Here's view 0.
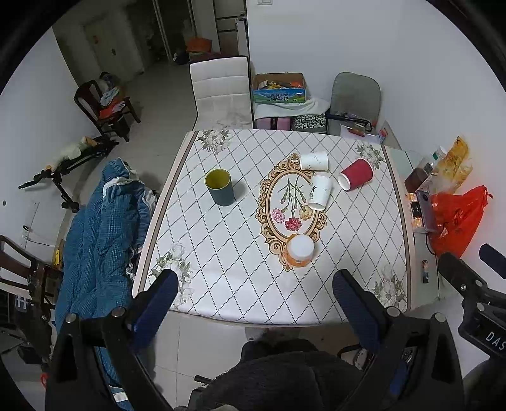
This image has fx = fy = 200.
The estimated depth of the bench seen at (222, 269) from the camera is 53.1 cm.
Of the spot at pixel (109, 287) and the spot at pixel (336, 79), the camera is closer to the spot at pixel (109, 287).
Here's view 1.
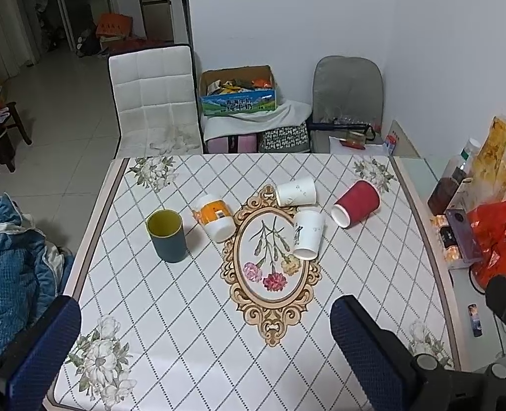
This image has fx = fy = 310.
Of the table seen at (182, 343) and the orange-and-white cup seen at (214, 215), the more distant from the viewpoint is the orange-and-white cup.
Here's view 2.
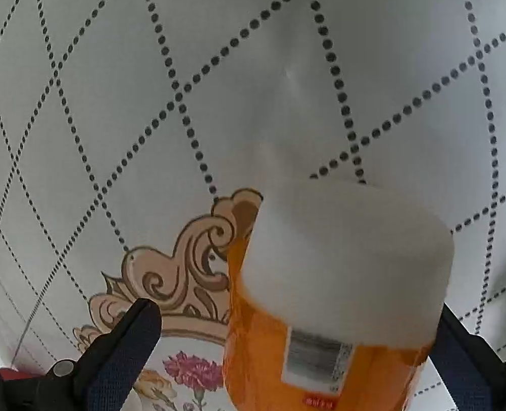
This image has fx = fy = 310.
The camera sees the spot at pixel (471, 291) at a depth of 12.1 cm.
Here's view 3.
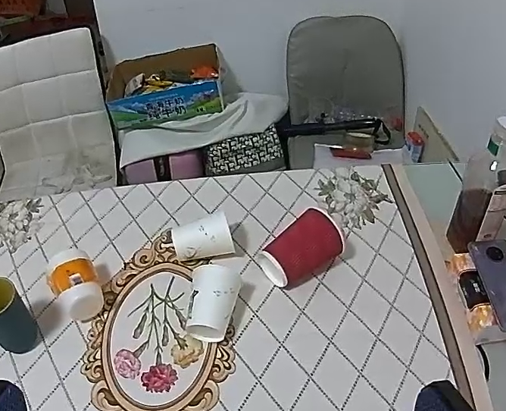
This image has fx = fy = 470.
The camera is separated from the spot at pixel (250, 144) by 146.6 cm.
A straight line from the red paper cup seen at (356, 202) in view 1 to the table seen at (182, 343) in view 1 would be 47.8 cm long.
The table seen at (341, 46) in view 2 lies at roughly 9.3 cm from the camera.
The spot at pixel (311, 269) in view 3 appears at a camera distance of 70.8 cm.
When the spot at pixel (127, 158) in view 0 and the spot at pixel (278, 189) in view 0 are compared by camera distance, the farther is the spot at pixel (127, 158) in view 0.
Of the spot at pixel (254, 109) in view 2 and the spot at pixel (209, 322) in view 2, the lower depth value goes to the spot at pixel (254, 109) in view 2.
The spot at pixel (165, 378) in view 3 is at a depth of 60.7 cm.
